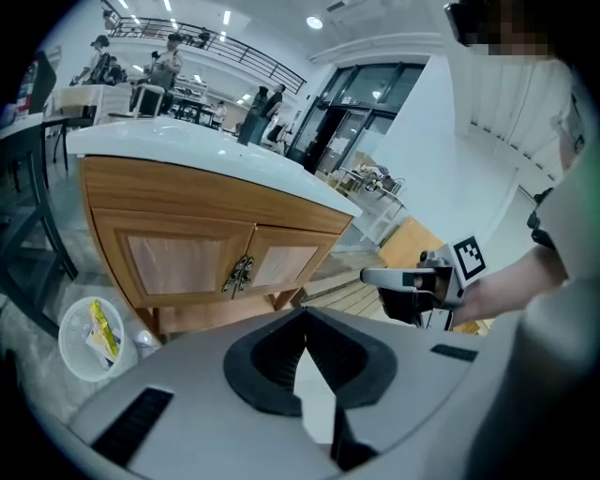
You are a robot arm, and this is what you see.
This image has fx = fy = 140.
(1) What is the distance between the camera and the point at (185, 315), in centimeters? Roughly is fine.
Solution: 46 centimeters or so.
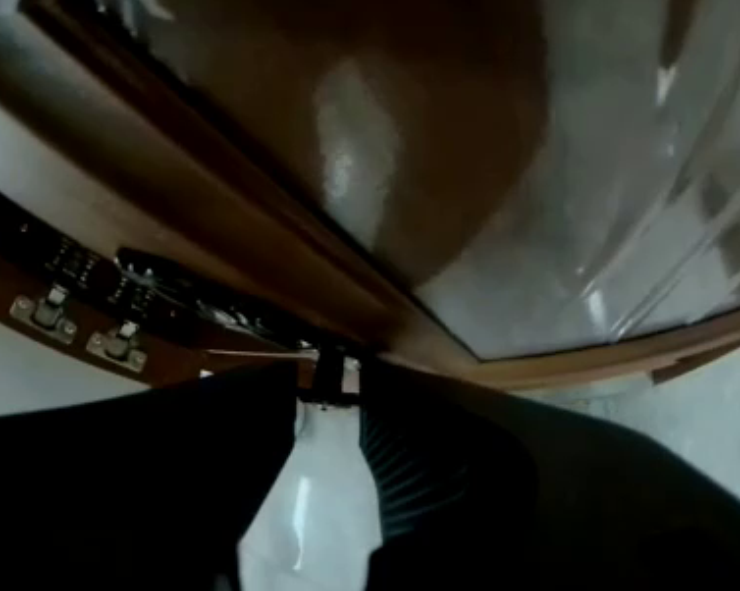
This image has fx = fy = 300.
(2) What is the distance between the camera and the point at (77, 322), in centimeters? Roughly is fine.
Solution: 20 centimeters or so.
